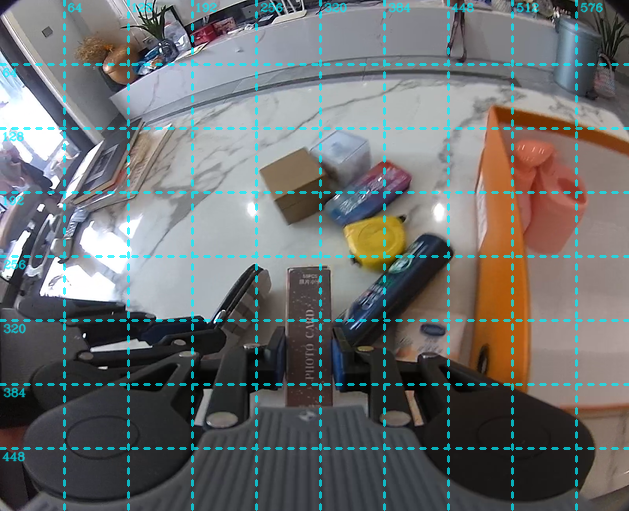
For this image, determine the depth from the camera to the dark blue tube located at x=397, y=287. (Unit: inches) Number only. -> 8.2
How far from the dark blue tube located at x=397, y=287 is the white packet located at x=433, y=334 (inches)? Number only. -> 1.8
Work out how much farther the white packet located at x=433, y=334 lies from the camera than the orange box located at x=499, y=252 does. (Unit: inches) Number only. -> 1.8
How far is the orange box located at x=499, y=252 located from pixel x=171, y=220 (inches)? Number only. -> 14.1
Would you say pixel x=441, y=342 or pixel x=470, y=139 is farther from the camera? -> pixel x=470, y=139
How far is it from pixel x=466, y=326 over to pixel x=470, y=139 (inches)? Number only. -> 9.2
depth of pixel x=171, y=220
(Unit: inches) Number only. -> 13.5
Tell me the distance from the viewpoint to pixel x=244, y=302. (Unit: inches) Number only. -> 9.2
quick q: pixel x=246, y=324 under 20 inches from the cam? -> Yes.
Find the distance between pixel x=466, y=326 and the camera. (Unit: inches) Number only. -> 8.2
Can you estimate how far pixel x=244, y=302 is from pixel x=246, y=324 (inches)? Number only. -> 0.9
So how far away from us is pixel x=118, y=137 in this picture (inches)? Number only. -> 16.6
